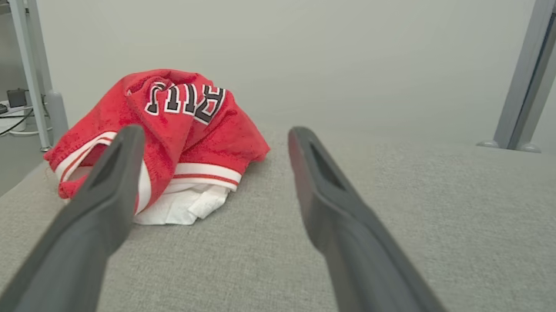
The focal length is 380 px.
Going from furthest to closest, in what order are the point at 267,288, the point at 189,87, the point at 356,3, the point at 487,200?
1. the point at 356,3
2. the point at 487,200
3. the point at 189,87
4. the point at 267,288

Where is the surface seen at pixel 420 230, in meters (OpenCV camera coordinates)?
(0.110, 0.057, 0.318)

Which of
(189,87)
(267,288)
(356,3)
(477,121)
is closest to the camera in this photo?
(267,288)

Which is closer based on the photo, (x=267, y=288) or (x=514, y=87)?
(x=267, y=288)

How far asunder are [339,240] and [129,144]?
0.05 meters

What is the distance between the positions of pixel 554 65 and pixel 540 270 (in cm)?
52.7

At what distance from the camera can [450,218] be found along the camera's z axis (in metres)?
0.33

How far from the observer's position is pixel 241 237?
29.9 cm

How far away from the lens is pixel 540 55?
26.56 inches

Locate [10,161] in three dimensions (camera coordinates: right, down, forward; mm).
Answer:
(-771, 23, 1002)

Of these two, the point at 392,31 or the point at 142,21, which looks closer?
the point at 392,31

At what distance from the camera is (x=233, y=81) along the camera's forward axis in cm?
76.9

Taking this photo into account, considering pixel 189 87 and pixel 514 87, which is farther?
pixel 514 87

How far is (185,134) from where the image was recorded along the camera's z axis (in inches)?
11.57

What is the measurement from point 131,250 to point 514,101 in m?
0.70

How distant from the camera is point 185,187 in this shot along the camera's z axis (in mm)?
320

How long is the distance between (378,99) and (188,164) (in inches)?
20.07

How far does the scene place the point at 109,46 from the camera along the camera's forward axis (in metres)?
0.78

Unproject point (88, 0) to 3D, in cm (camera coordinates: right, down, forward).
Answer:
(-40.1, -33.1, 72.9)

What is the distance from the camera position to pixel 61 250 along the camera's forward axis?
0.07 metres

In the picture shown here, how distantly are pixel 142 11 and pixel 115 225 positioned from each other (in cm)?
75.5

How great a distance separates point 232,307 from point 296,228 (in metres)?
0.09

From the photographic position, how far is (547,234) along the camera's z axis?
0.32 meters
